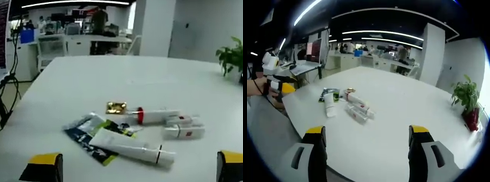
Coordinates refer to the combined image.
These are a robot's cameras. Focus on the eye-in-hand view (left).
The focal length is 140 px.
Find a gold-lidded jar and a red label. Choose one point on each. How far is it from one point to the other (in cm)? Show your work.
Gold-lidded jar: at (116, 106), depth ~ 45.3 cm
Red label: at (184, 131), depth ~ 34.1 cm
Difference in the image plane ~ 19.9 cm
Depth difference = 45.3 - 34.1 = 11.2 cm
Distance = sqrt(difference in the image plane**2 + depth difference**2) = sqrt(19.9**2 + 11.2**2) = 22.8 cm
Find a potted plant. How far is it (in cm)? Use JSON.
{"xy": [238, 58], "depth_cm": 82.7}
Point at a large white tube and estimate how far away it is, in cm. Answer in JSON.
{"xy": [131, 148], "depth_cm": 27.7}
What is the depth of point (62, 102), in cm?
43.2
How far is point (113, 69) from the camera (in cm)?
80.7
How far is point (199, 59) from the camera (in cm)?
306.2
